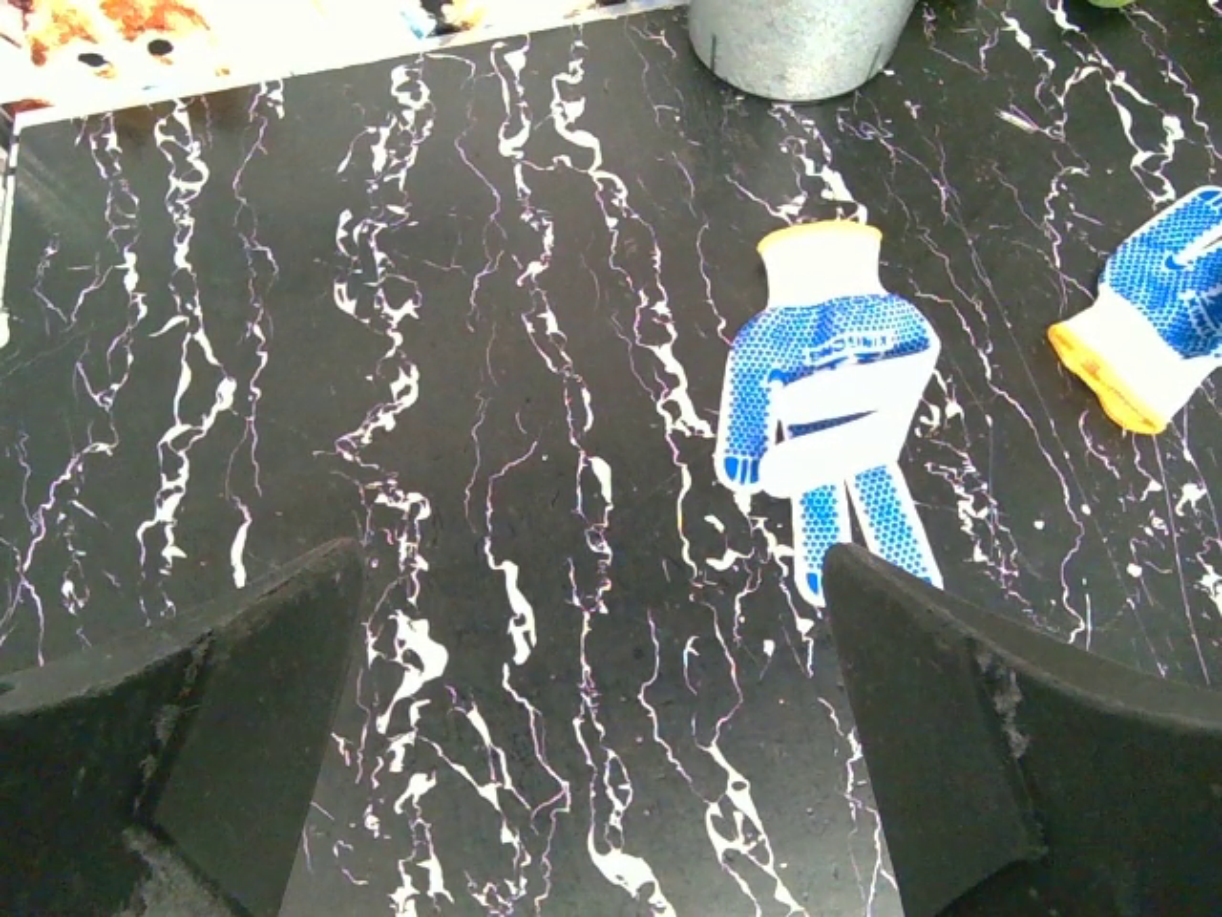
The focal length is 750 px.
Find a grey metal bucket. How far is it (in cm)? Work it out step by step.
Position in the image: (778, 48)
Edge pixels: (695, 50), (892, 50)
Size in the image = 892 - 695 = 197 px
True size ≈ 12.6 cm
Distance from the camera = focal length · true size / size in the image = 750 · 12.6 / 197 = 48.0 cm
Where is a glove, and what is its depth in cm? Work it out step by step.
Position in the image: (829, 371)
Edge pixels: (720, 413), (913, 411)
Size in the image = √((913 - 720)² + (413 - 411)²) = 193 px
True size ≈ 10.0 cm
Distance from the camera = focal length · true size / size in the image = 750 · 10.0 / 193 = 38.9 cm
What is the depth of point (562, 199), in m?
0.47
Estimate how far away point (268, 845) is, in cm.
10.9
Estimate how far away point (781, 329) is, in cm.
42.2
